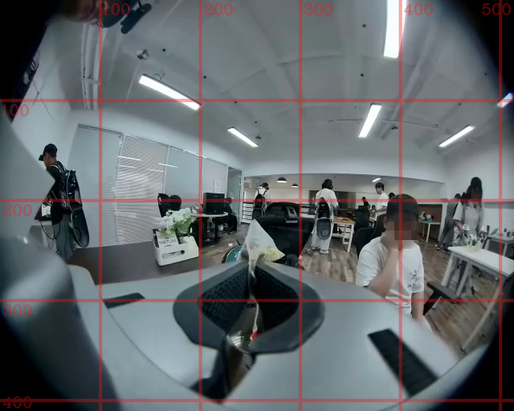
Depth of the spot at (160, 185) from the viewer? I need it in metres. Approx. 2.50 m
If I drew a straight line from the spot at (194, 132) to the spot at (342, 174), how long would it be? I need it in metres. Approx. 4.79 m
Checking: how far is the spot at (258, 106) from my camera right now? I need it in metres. Approx. 2.89 m
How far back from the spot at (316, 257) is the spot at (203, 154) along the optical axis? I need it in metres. Approx. 1.20 m
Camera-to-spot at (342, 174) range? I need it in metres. Approx. 3.41 m
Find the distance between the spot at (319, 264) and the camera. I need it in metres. Approx. 1.95 m
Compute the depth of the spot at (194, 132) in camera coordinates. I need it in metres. Approx. 3.06 m
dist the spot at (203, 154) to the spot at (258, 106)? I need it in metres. Approx. 2.13 m
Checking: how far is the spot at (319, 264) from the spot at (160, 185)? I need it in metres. Approx. 3.86 m
